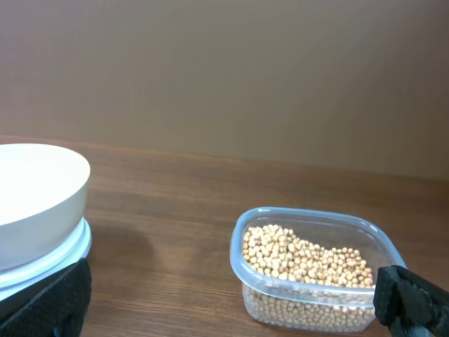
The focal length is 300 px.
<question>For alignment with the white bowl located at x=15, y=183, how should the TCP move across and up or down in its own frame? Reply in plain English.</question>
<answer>Go 26.4 centimetres left and 9.3 centimetres down.</answer>
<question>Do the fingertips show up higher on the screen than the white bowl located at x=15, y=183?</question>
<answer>No.</answer>
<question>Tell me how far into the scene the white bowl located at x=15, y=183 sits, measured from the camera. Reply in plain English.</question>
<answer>Estimated at 35.4 centimetres.</answer>
